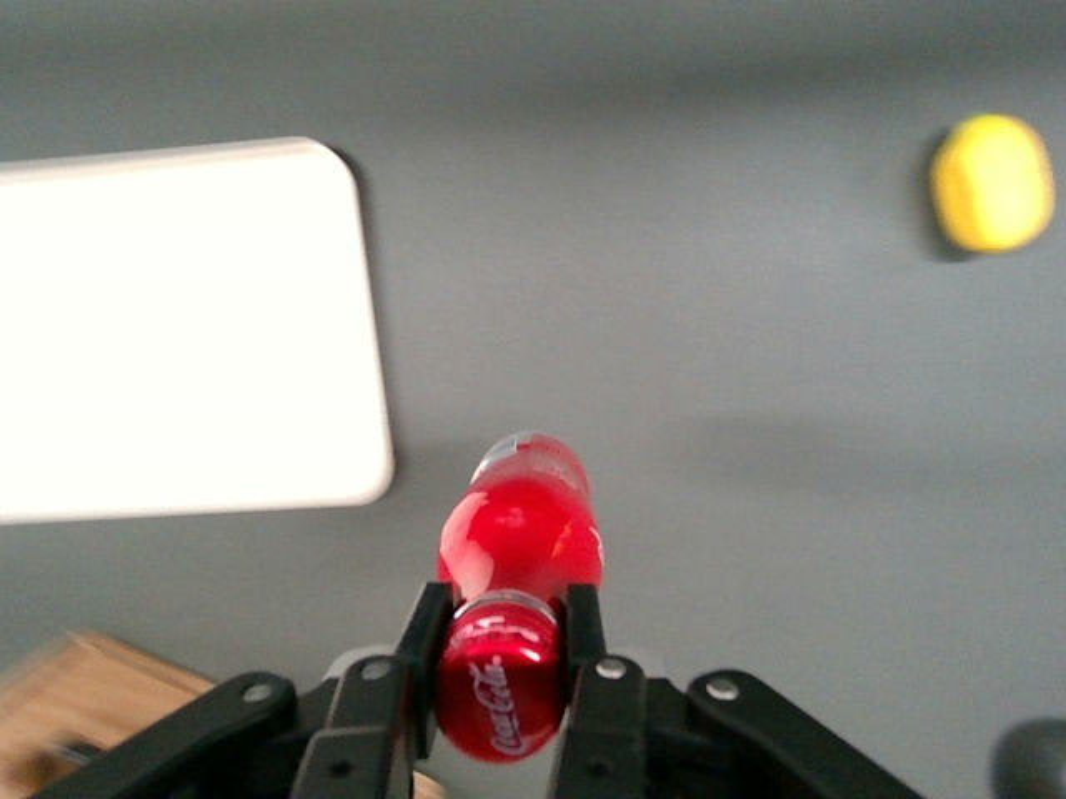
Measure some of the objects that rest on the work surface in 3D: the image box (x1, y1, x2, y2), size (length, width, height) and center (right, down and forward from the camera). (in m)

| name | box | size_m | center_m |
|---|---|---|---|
| yellow lemon | [929, 115, 1054, 253] | [0.082, 0.053, 0.045] | [0.291, -0.138, 0.405] |

